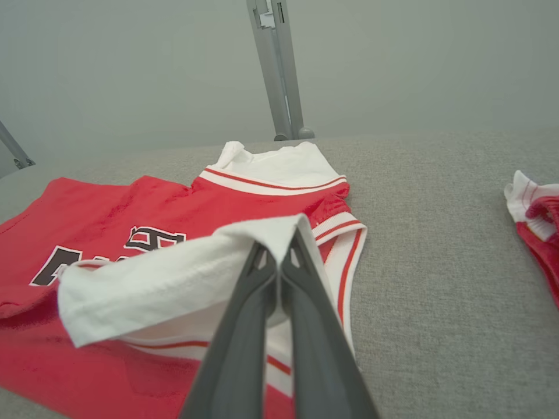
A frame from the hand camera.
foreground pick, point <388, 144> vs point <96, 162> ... Point <388, 144>
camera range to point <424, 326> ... 167 millimetres
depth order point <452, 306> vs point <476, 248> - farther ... Point <476, 248>
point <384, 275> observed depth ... 196 millimetres
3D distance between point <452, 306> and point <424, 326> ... 23 millimetres
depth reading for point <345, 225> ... 221 millimetres
